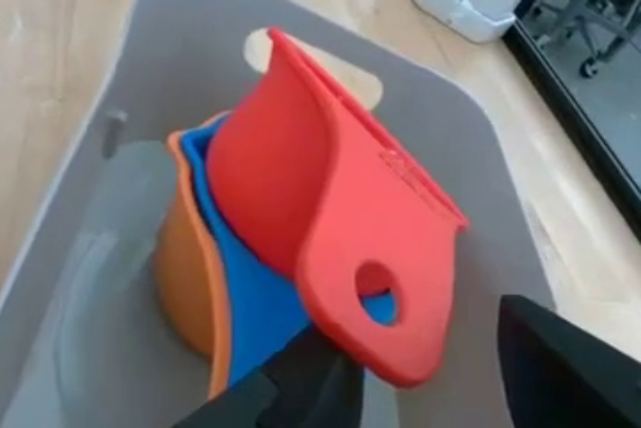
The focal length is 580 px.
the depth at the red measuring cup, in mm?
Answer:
101 millimetres
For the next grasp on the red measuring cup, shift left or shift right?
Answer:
left
